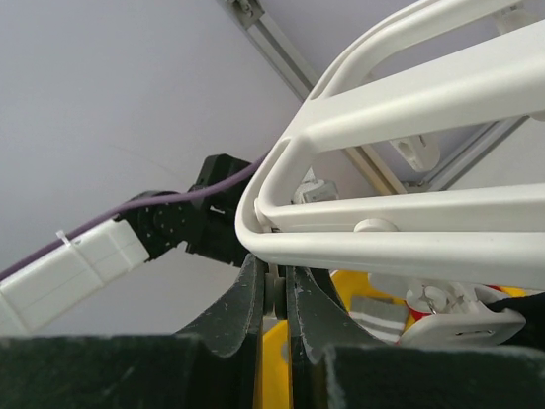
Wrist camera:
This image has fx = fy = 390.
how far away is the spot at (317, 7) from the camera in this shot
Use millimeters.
559
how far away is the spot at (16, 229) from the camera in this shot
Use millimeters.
595
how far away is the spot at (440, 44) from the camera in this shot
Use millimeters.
655
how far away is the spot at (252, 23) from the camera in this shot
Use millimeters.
515
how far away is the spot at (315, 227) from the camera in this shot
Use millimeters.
121
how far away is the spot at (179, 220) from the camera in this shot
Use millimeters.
412
